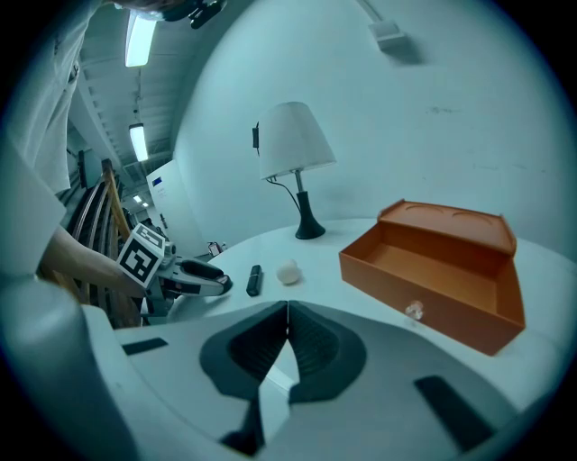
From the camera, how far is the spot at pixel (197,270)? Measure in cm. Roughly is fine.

around 27 cm

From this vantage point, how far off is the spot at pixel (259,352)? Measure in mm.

around 66 mm

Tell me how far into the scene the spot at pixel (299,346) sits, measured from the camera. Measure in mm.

around 83 mm

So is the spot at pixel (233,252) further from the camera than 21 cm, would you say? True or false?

true

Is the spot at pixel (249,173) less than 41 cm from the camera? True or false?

false

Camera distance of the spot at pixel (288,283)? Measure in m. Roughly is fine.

around 0.25 m

